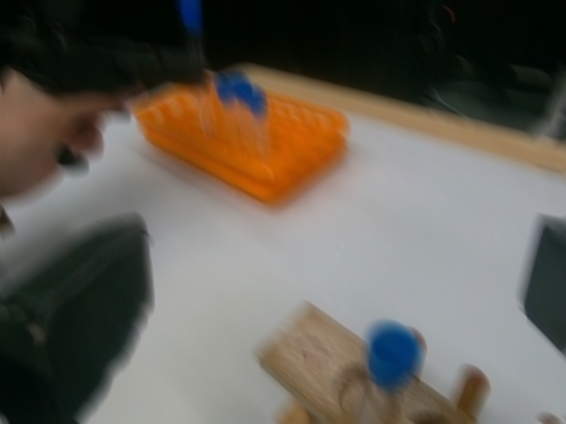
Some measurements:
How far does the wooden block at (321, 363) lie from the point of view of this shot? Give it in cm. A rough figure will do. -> 16 cm
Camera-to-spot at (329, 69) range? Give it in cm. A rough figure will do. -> 171 cm
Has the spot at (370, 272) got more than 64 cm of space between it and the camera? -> nope
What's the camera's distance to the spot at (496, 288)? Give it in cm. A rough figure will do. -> 27 cm
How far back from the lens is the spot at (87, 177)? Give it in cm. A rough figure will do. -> 46 cm
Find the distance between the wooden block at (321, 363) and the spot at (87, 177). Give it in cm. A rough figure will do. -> 40 cm
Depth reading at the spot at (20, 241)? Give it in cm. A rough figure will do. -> 38 cm
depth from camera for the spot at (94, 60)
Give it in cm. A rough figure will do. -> 28 cm
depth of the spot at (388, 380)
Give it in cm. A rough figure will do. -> 12 cm
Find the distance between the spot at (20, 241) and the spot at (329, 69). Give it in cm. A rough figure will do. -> 155 cm
